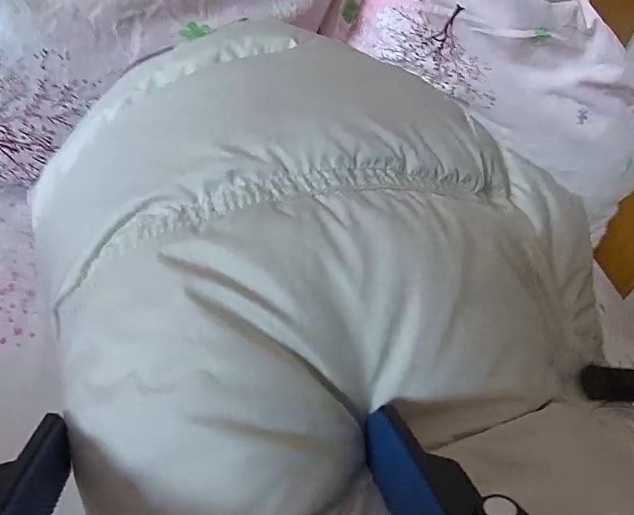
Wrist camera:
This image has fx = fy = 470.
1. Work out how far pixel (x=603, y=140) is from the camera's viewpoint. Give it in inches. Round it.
approx. 18 in
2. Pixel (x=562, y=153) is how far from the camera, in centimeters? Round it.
approx. 44 cm
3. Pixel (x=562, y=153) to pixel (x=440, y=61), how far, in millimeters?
approx. 180 mm
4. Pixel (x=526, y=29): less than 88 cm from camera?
yes
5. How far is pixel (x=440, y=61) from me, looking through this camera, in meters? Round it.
approx. 0.37 m
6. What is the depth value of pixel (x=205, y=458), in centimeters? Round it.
approx. 9 cm
